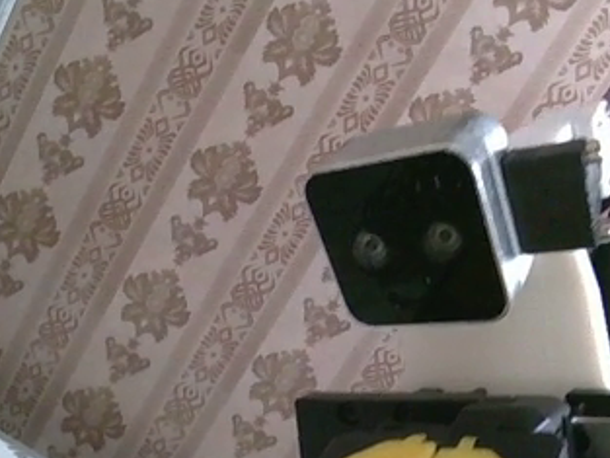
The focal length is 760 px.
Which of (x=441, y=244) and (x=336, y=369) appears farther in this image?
(x=336, y=369)

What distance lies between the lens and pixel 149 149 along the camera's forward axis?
0.688m

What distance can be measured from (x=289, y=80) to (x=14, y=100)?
249 millimetres

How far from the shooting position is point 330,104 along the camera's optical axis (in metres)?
0.662

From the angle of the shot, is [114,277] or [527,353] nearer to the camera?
[527,353]

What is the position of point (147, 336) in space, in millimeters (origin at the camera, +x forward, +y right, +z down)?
(713, -149, 102)

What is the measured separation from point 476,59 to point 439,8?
51 millimetres

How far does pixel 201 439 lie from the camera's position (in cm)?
72.0

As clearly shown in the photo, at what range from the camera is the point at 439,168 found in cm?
15.5

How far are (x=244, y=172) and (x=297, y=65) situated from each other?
10.2 centimetres

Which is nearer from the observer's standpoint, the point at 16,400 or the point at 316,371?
the point at 316,371

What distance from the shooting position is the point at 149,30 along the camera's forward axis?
673 millimetres

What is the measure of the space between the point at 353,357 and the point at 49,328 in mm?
293

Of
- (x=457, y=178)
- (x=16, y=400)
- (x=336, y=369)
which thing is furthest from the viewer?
(x=16, y=400)

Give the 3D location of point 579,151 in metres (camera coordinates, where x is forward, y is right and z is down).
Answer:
(0.153, 0.055, -0.015)

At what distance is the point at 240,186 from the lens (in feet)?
2.238

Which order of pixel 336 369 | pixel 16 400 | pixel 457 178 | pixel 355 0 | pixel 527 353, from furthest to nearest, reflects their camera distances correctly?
pixel 16 400
pixel 336 369
pixel 355 0
pixel 527 353
pixel 457 178

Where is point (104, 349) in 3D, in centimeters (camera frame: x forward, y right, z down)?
(72.1, -19.2, 11.6)

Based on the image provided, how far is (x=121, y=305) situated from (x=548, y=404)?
1.960ft

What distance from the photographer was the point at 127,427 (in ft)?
2.392

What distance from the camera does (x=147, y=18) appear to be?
0.672 meters

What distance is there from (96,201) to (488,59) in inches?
14.35

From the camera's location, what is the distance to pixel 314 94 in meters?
0.663
